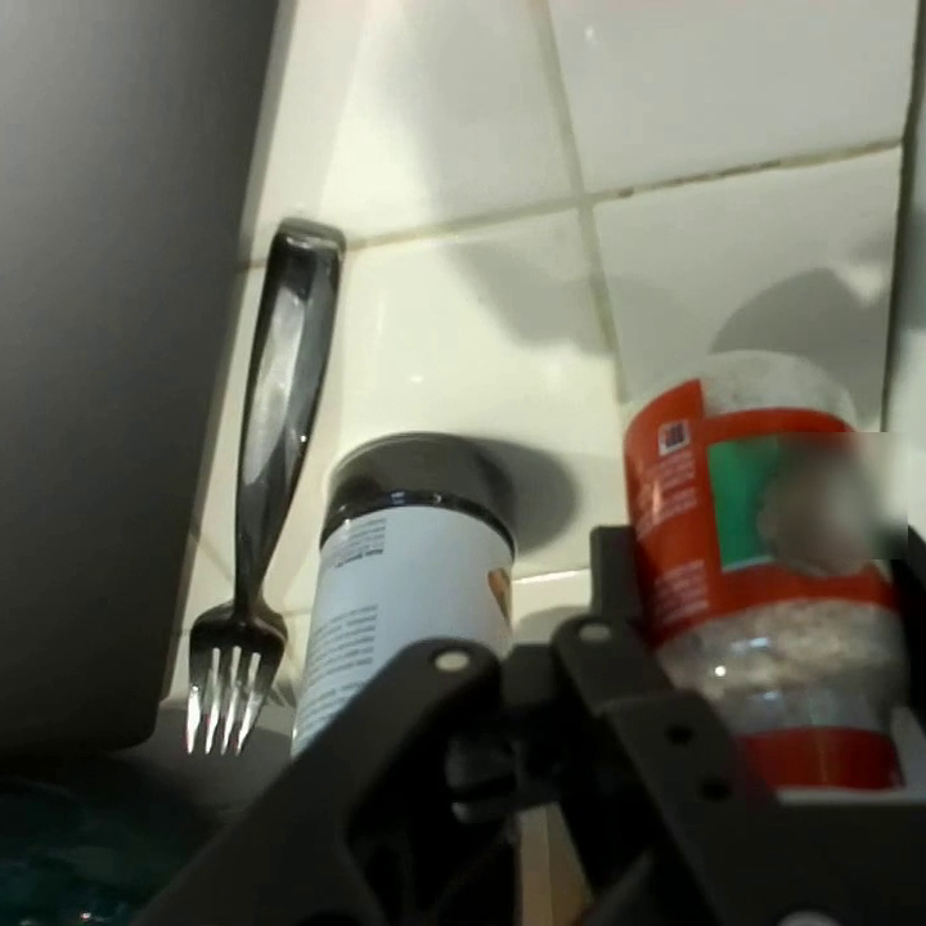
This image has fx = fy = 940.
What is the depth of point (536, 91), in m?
0.160
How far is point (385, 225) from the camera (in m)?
0.177
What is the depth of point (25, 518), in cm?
20.1
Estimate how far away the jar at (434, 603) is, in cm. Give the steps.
Real span ≈ 4.1 cm
Endpoints: (317, 587), (508, 614)
Apparent span = √((508 - 317)² + (614 - 587)²) = 193 px
Depth = focal length · real span / apparent span = 940 · 4.1 / 193 = 20.0 cm
